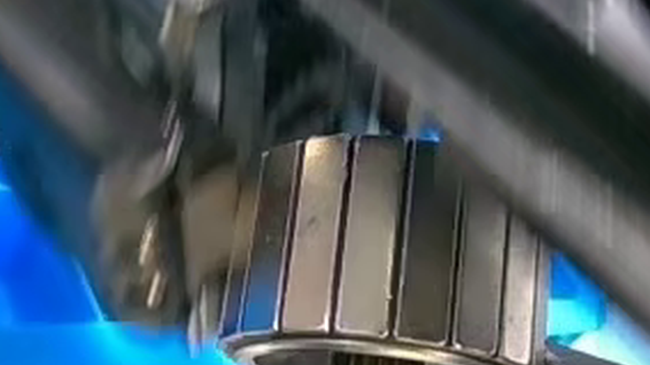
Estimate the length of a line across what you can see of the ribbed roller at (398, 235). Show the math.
Physical size ~ 2.1 cm
Edge pixels: (376, 357), (415, 142)
Size in pixels = sqrt((415 - 376)**2 + (357 - 142)**2) = 219 px
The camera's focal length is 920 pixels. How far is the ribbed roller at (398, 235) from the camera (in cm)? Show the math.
Depth = focal length * physical size / size in pixels = 920 * 2.1 / 219 = 8.8 cm
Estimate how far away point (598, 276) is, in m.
0.062
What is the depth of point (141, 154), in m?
0.080
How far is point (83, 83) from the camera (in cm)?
8.1
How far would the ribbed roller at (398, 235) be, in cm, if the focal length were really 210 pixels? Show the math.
Depth = focal length * physical size / size in pixels = 210 * 2.1 / 219 = 2.0 cm
